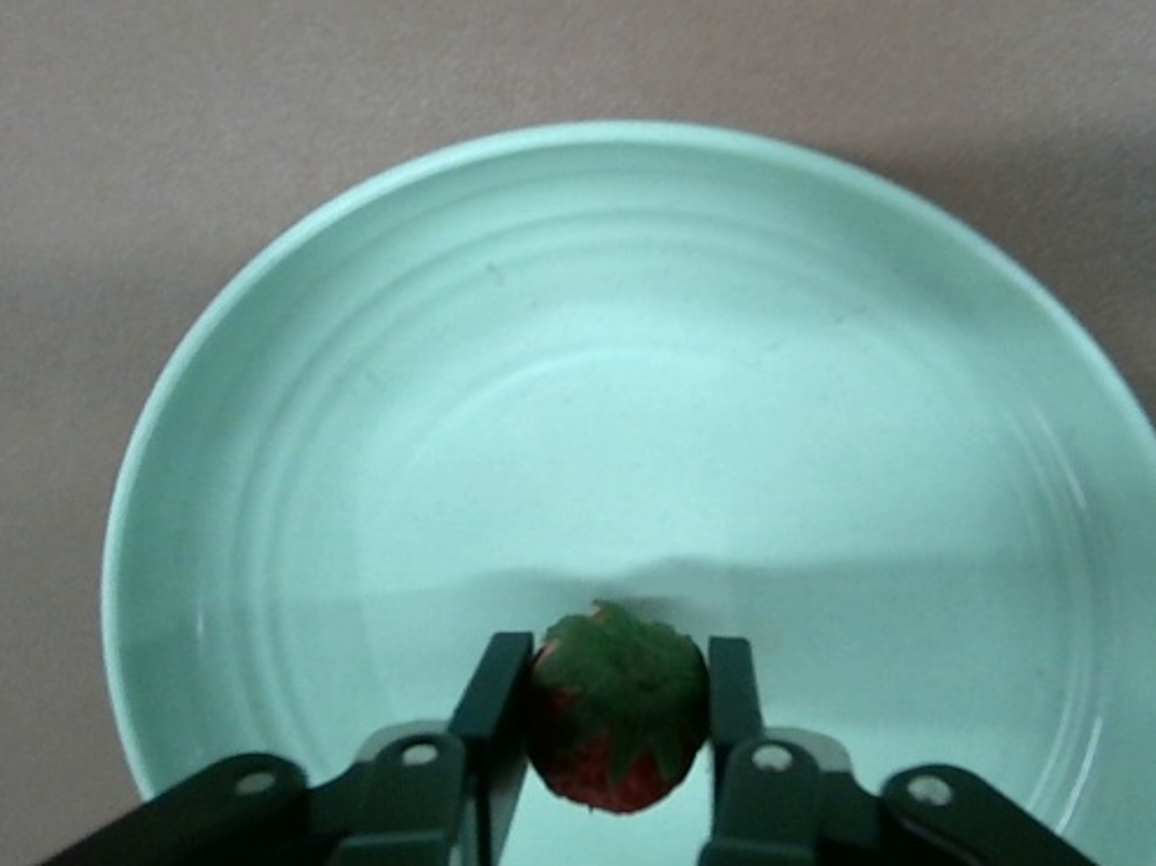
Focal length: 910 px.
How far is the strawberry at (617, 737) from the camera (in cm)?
14.1
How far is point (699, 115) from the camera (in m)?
0.165
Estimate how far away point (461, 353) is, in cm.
17.2
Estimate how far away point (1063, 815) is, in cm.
16.9
